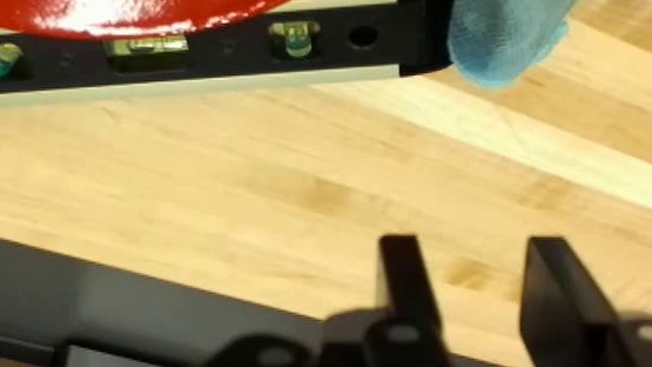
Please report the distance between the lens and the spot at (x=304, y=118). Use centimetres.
38.0 centimetres
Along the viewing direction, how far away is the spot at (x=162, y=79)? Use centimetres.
34.0 centimetres
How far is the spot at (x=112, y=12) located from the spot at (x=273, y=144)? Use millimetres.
113 millimetres
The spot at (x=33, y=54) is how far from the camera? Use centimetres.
32.5 centimetres
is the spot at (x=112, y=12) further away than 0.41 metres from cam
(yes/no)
No
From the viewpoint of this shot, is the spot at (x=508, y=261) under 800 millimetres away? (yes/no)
Yes
